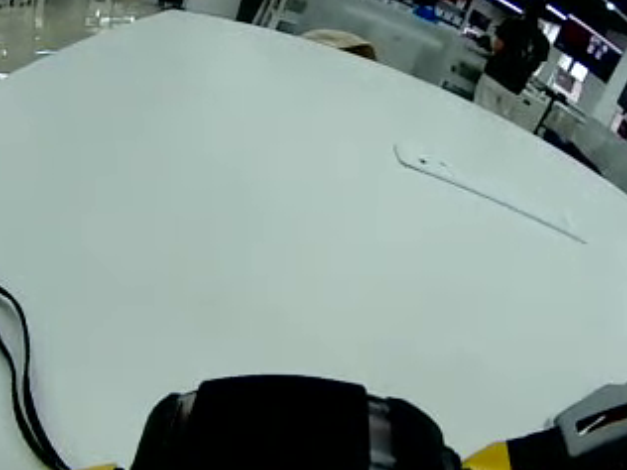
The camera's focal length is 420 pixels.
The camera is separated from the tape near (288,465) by 6.9 centimetres.
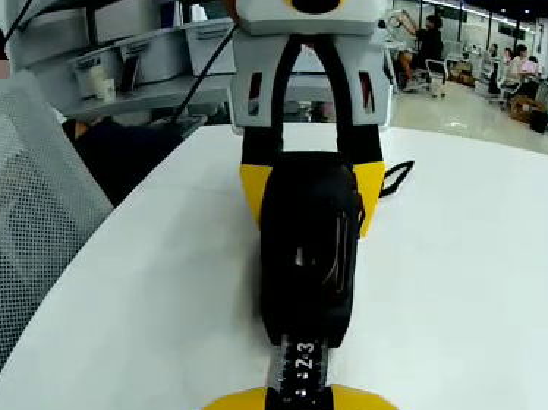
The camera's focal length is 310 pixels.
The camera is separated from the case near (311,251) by 12.6 centimetres.
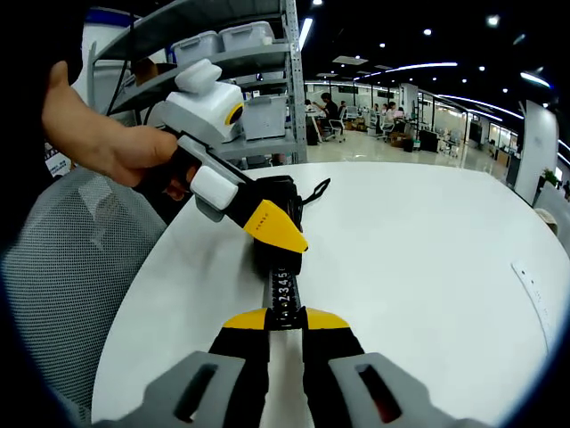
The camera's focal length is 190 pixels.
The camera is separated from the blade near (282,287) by 13.6 centimetres.
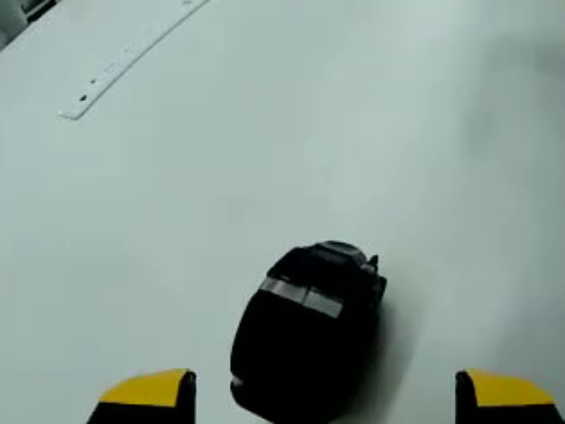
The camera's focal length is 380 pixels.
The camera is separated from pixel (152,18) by 51.9 centimetres.
